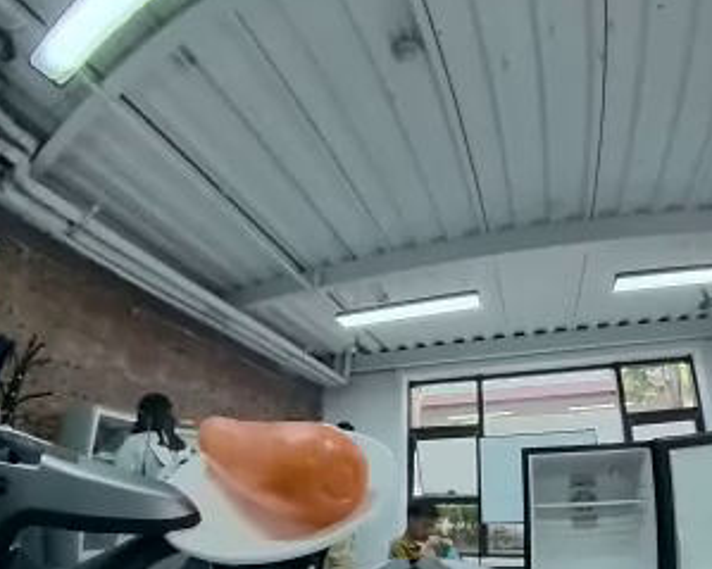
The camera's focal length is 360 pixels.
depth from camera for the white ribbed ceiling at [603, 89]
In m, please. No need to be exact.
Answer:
1.52 m, roughly.
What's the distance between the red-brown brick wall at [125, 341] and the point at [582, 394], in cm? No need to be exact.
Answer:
Close to 443 cm.
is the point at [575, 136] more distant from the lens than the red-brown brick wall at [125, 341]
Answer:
no
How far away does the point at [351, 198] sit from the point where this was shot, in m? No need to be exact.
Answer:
The depth is 2.42 m.
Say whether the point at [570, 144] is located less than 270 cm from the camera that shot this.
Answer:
yes
